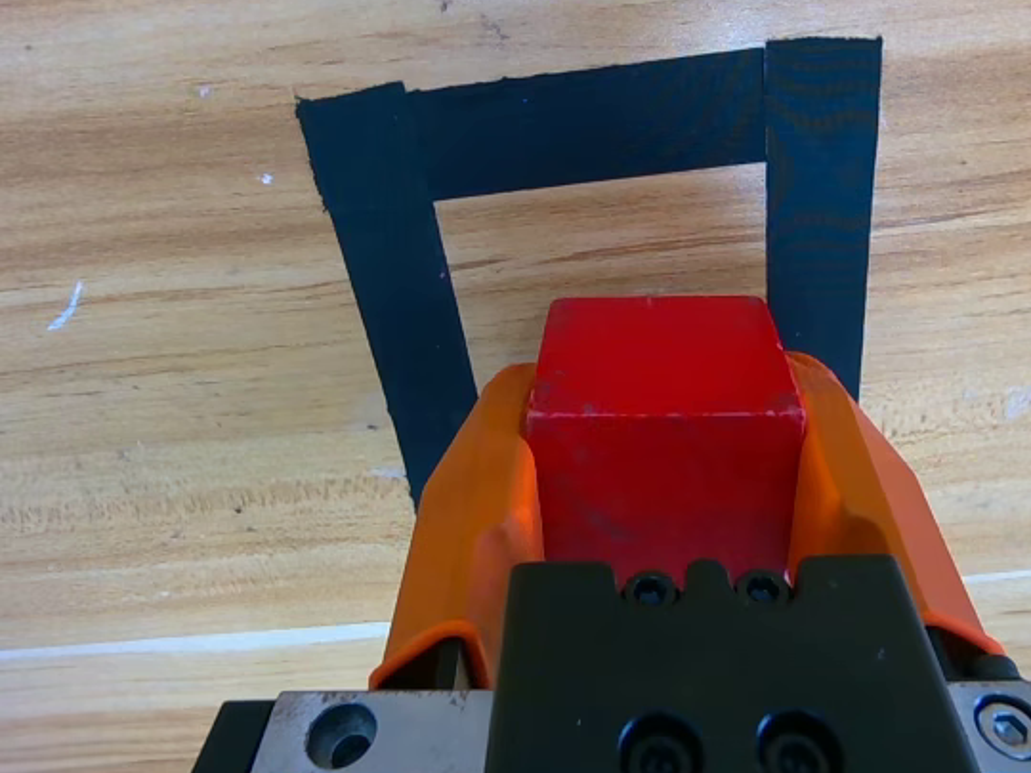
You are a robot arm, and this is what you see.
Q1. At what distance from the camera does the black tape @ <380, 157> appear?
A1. 137 mm, roughly.

